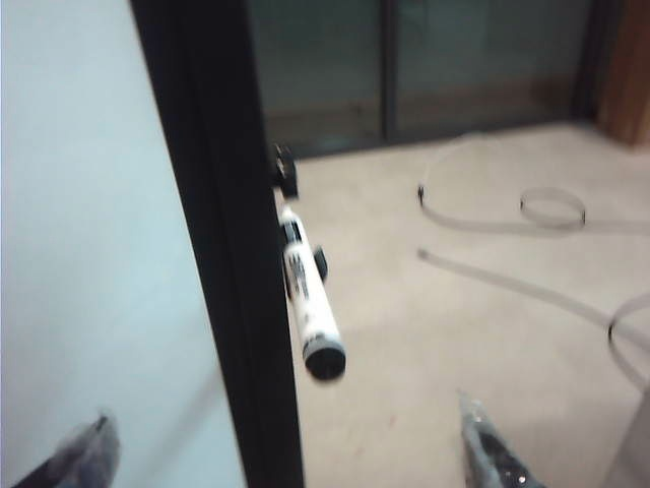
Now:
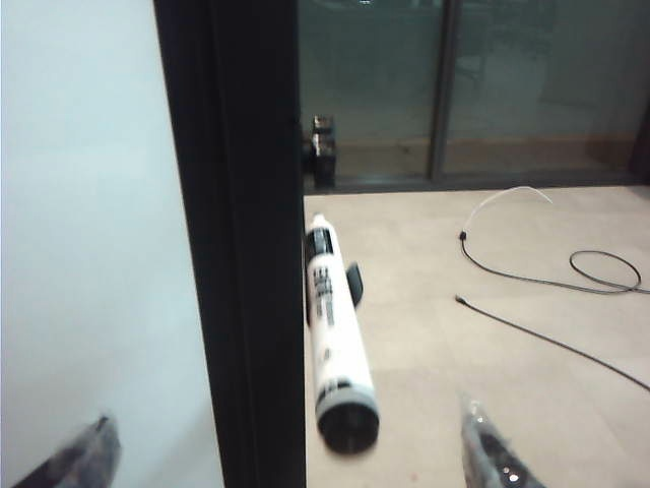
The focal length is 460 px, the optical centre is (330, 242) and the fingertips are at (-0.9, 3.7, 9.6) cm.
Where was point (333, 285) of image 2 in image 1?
[305, 267]
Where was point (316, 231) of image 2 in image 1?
[286, 224]
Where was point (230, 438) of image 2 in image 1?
[234, 390]
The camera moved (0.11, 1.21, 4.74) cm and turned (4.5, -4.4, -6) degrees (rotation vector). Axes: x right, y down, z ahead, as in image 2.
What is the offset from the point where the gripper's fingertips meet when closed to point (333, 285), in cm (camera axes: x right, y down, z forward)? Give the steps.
Match in image 1: (305, 267)
Lens distortion: small, but there's too little parallax to triangulate reliably
Depth by eye: about 15.9 cm
Right of the camera = (x - centre x) * depth / focal length = (333 - 330) * 15.9 / 460 = 0.1 cm
Down from the camera = (y - centre y) * depth / focal length = (285 - 242) * 15.9 / 460 = 1.5 cm
Offset = (right, down, depth) - fingertips = (0.1, 1.5, 15.9) - (-0.9, 3.7, 9.6) = (1.0, -2.2, 6.3) cm
Between the fingers? no
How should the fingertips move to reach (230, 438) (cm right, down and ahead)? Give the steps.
Match in image 1: (234, 390)
Lens distortion: small
Corrected for the turn = (234, 390) rotated by (-4.5, 4.4, 6) degrees = (251, 419)
Disparity in x = 251 - 230 = 21 px
Pixels from centre = 251 - 330 = -79 px
Depth = (focal length * move right - pixels from centre * move ahead) / disparity = (460 * 0.11 - (-79) * 4.74) / 21 = (50.6 - (-374.46)) / 21 = 425.06 / 21 = 20.2 cm
Right of the camera = (x - centre x) * depth / focal length = (230 - 330) * 20.2 / 460 = -4.4 cm
Down from the camera = (y - centre y) * depth / focal length = (438 - 242) * 20.2 / 460 = 8.6 cm
Offset = (right, down, depth) - fingertips = (-4.4, 8.6, 20.2) - (-0.9, 3.7, 9.6) = (-3.5, 4.9, 10.6) cm
Between the fingers? no
